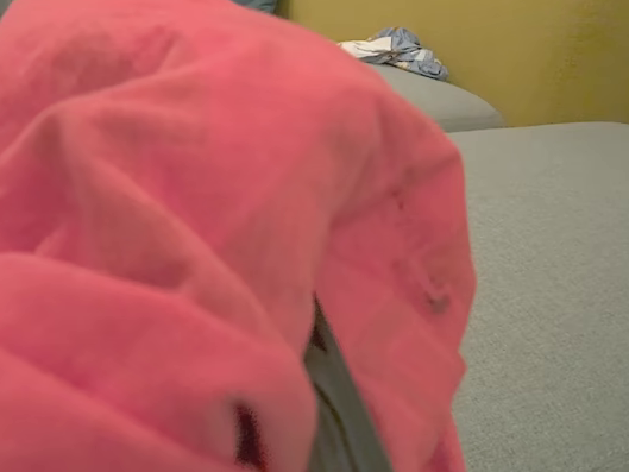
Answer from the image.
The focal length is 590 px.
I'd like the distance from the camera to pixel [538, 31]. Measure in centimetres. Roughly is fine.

112 centimetres

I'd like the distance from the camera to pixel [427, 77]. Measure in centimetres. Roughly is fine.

117 centimetres

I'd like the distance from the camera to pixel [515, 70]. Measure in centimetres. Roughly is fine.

117 centimetres

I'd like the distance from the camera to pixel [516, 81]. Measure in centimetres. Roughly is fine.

117 centimetres

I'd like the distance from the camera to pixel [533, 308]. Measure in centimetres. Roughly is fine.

47 centimetres

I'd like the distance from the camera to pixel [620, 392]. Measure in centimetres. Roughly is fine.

42 centimetres

